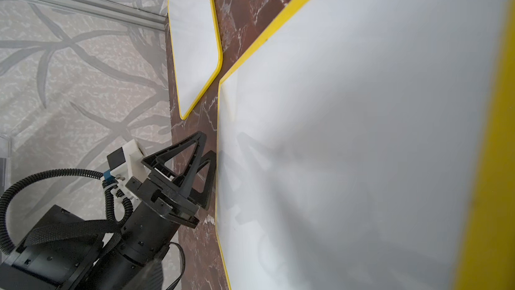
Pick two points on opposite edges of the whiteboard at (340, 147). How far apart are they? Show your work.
Real size ≈ 25.8 cm
Opposite edges: (217, 144), (479, 152)
Size in the image = √((479 - 217)² + (152 - 144)²) = 262 px
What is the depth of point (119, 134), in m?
0.557
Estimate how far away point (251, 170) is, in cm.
24.6
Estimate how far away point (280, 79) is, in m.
0.199
